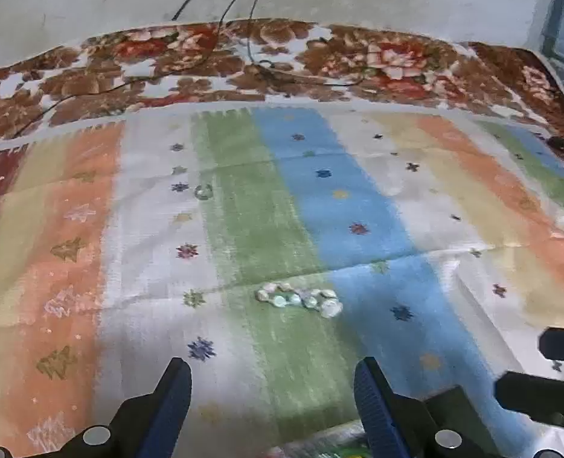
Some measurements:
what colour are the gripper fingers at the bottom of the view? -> they're black.
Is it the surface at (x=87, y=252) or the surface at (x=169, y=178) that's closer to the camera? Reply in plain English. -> Measured from the camera, the closer of the surface at (x=87, y=252) and the surface at (x=169, y=178) is the surface at (x=87, y=252).
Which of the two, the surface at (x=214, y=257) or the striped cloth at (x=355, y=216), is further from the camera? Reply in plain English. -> For the surface at (x=214, y=257) versus the striped cloth at (x=355, y=216), the deeper object is the striped cloth at (x=355, y=216).
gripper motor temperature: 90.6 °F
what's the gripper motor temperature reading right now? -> 90.6 °F
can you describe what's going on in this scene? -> a black gripper is reaching over a striped cloth with little flower or star shapes printed on it. a small string of pale beads and a tiny ring-like item are lying on the cloth. behind it there's some floral fabric with a dark cable running across it.
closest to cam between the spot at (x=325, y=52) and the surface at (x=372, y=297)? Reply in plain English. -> Of the spot at (x=325, y=52) and the surface at (x=372, y=297), the lower depth value goes to the surface at (x=372, y=297).
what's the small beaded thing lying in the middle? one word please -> bracelet
